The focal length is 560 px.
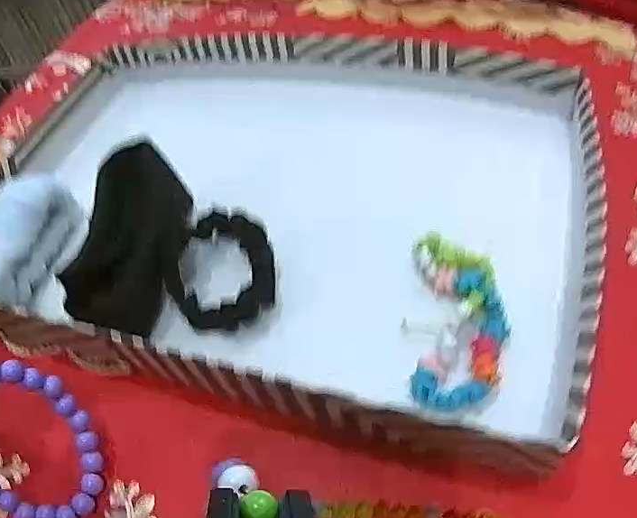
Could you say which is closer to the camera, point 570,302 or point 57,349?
point 570,302

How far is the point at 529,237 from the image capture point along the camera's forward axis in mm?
256

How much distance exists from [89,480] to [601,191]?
25.1 cm

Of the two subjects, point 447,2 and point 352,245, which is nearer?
point 352,245

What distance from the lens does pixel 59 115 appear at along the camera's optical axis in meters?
0.345

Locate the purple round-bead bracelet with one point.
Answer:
[52,439]

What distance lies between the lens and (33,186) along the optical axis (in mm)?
278

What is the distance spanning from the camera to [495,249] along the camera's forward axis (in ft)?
0.832

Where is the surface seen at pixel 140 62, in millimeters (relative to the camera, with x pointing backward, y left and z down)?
(-385, 127, -152)

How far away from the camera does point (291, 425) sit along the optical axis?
213mm

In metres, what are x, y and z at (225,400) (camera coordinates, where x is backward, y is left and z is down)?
(-0.224, 0.039, 0.059)

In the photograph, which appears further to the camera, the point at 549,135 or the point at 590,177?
the point at 549,135

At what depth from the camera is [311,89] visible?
35.5 centimetres

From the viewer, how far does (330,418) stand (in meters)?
0.197

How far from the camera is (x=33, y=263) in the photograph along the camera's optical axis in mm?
269

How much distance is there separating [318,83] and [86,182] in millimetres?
162

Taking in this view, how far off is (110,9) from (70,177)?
0.922ft

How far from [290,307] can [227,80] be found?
20.3 centimetres
